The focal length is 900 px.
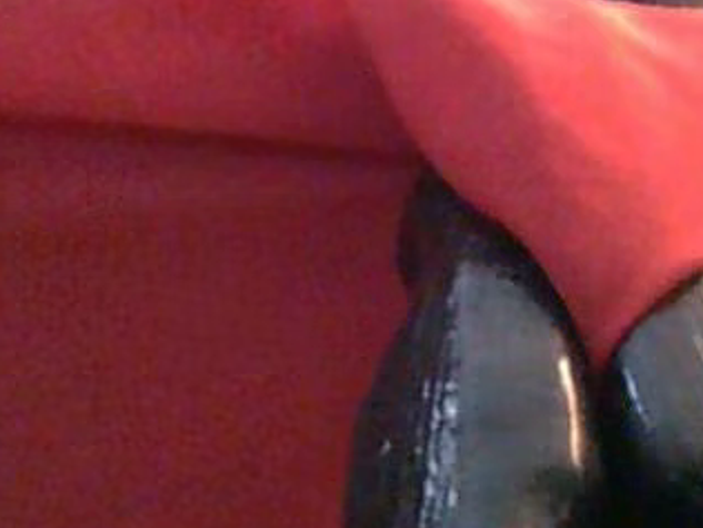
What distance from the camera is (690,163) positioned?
0.067 metres

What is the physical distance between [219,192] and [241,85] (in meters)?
0.014

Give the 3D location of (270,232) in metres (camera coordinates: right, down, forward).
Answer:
(-0.009, -0.004, 0.104)

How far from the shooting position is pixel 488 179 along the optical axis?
0.067m

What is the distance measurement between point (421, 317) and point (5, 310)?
2.55 inches

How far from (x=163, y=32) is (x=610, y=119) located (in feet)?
0.157

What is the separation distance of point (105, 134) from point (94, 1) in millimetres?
17

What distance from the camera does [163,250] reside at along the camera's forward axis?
0.106 m

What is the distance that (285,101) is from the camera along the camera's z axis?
0.096 metres

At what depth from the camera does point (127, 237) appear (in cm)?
10.7

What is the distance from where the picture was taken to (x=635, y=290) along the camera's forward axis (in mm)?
60

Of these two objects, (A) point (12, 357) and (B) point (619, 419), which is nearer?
(B) point (619, 419)

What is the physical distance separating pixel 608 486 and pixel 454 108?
3.1cm

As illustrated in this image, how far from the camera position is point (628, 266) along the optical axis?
0.061 m

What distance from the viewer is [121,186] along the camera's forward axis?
10.5cm

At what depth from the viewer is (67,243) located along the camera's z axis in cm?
10.8

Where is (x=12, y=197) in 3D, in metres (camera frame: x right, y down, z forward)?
(-0.038, -0.008, 0.106)

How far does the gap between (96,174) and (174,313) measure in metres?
0.018

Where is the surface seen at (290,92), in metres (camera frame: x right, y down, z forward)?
(-0.006, -0.018, 0.095)
